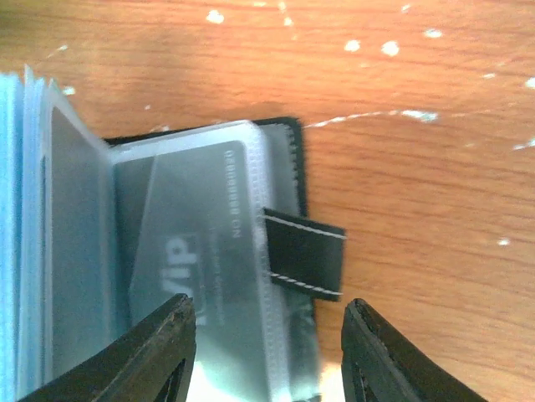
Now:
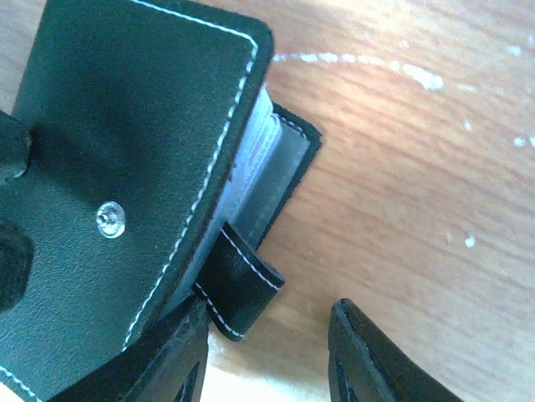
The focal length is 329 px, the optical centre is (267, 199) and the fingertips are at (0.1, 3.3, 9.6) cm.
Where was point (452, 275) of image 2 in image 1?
[498, 274]
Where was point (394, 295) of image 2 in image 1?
[449, 305]
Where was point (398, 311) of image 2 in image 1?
[457, 319]
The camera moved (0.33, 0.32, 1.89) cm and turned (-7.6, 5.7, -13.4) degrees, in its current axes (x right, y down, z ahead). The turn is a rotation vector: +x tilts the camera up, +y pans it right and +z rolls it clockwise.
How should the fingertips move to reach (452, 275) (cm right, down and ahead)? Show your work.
Same point in image 1: (498, 274)
Lens distortion: small
With the camera's turn undone = (498, 274) rotated by (7.6, -5.7, 13.4) degrees = (430, 270)
Shift in x = 430 − 452 = -22 px
Pixels from centre = 430 − 267 = 163 px
Depth = (focal length × move right − pixels from centre × move ahead) ÷ shift = (329 × 0.33 − 163 × 1.89) ÷ (-22) = (108.57 − 308.07) ÷ (-22) = -199.5 ÷ (-22) = 9.1 cm
Right of the camera = (x − centre x) × depth ÷ focal length = (452 − 267) × 9.1 ÷ 329 = 5.1 cm
Down from the camera = (y − centre y) × depth ÷ focal length = (275 − 199) × 9.1 ÷ 329 = 2.1 cm
From the fingertips = (right, down, depth) − fingertips = (5.1, 2.1, 9.1) − (0.1, 3.3, 9.6) = (5.0, -1.2, -0.5) cm
If I closed now, would that point be between the fingertips? no
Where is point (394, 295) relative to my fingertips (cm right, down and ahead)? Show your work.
Same point in image 1: (449, 305)
Lens distortion: small, but the parallax is too slight for a reliable depth
Estimated depth ≈ 9.5 cm
Right of the camera = (x − centre x) × depth ÷ focal length = (394 − 267) × 9.5 ÷ 329 = 3.7 cm
Down from the camera = (y − centre y) × depth ÷ focal length = (295 − 199) × 9.5 ÷ 329 = 2.8 cm
From the fingertips = (right, down, depth) − fingertips = (3.7, 2.8, 9.5) − (0.1, 3.3, 9.6) = (3.6, -0.5, -0.1) cm
If I closed now, would that point be between the fingertips? maybe
